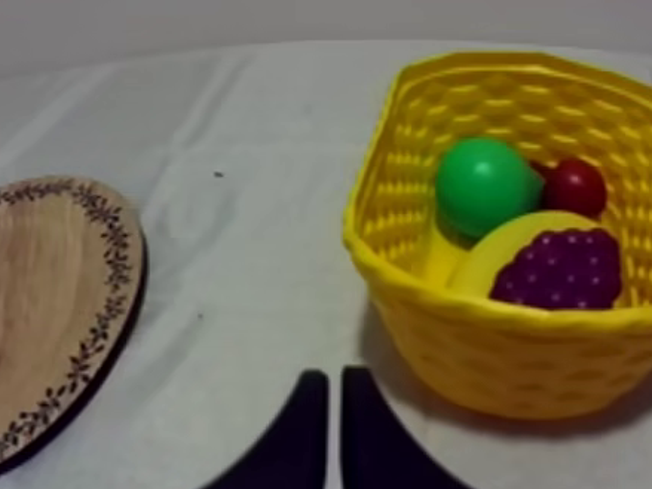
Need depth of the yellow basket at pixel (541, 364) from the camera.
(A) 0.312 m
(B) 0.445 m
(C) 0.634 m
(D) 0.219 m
D
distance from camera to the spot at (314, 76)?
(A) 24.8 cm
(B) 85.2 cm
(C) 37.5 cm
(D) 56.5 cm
D
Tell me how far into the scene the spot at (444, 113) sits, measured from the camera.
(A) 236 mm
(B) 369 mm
B
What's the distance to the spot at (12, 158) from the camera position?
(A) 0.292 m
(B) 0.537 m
B
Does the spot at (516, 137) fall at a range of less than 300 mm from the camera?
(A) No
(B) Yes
A
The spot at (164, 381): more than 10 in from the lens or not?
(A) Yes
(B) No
A
